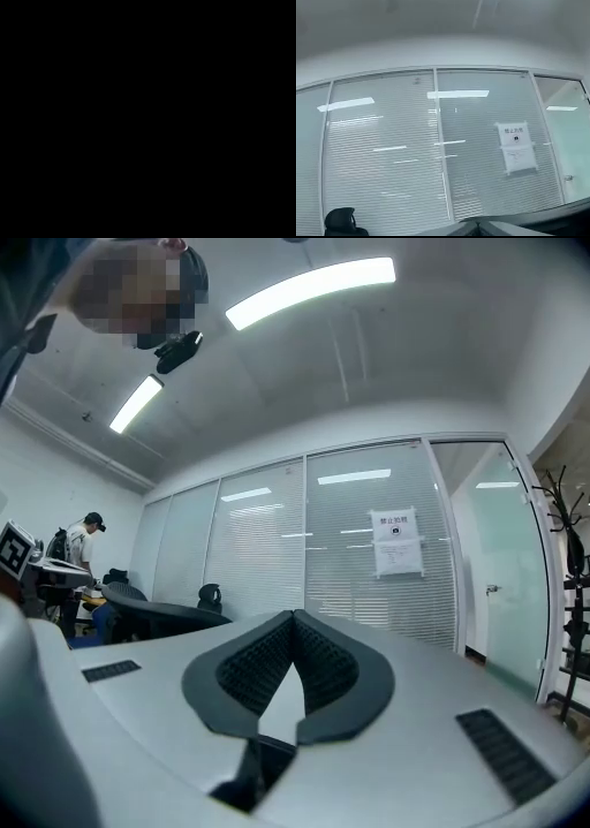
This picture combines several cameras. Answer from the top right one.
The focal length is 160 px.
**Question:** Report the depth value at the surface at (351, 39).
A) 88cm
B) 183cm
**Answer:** B) 183cm

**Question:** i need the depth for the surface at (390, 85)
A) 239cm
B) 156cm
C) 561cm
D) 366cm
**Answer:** B) 156cm

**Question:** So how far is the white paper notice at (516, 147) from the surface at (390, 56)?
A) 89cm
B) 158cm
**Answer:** B) 158cm

